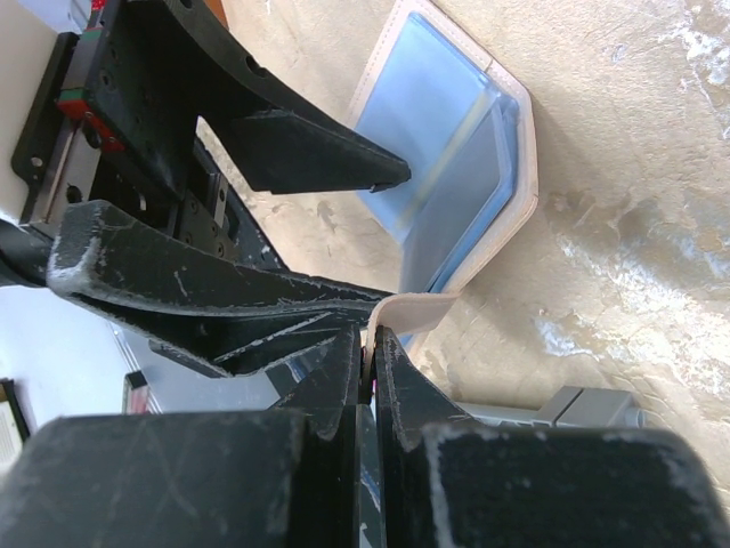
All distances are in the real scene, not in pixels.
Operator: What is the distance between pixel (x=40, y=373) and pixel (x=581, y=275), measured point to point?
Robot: 264 centimeters
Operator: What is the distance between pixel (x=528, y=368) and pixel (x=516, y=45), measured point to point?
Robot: 14 centimeters
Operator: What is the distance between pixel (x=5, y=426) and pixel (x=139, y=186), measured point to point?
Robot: 250 centimeters
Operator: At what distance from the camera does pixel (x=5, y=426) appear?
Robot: 198 centimeters
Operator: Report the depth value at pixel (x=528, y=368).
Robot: 22 centimeters
